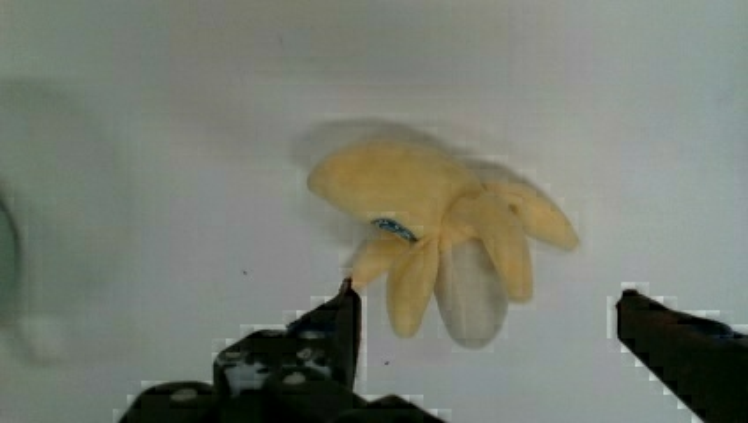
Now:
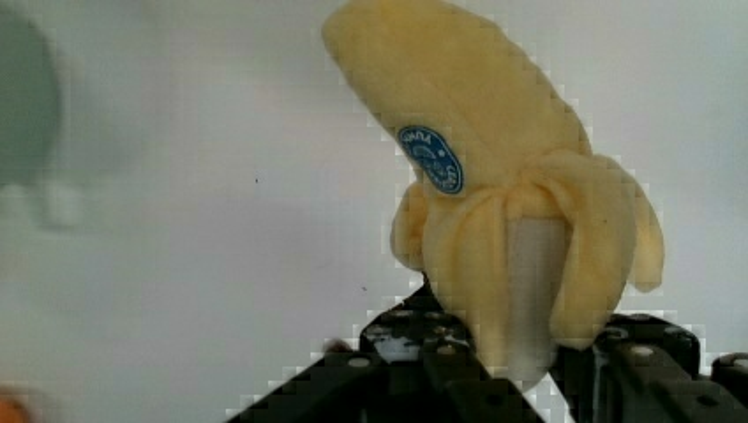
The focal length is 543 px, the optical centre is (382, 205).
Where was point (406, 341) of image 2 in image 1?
on the gripper
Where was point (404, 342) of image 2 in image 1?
on the gripper
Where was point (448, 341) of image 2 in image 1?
on the gripper
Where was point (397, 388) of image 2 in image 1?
on the gripper
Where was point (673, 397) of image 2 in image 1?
on the gripper
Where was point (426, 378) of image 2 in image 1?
on the gripper
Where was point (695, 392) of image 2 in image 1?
on the gripper
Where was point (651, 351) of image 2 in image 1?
on the gripper
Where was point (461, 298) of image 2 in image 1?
moved
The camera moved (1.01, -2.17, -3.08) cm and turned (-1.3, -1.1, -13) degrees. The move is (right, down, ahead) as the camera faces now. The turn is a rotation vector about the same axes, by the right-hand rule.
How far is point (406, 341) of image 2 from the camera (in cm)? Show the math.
Same point in image 1: it moves with the camera, so can't triangulate
Depth by eye ≈ 12.3 cm
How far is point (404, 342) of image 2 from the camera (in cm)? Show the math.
Same point in image 1: it moves with the camera, so can't triangulate
Depth by eye ≈ 12.2 cm
